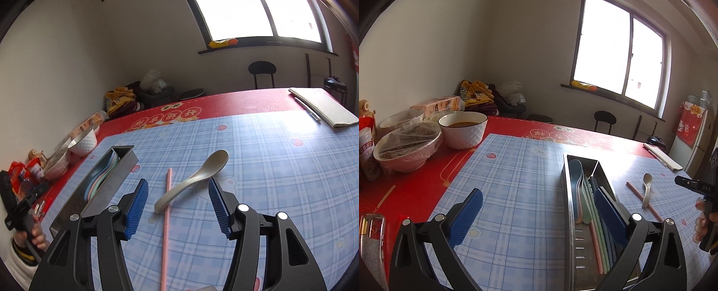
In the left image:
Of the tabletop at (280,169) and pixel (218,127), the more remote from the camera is pixel (218,127).
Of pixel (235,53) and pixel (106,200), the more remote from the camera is pixel (235,53).
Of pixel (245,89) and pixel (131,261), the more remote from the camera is pixel (245,89).
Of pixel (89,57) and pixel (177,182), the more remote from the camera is pixel (89,57).
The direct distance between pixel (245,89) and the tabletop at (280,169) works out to 1118 millimeters.
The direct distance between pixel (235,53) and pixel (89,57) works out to 1235 millimeters.
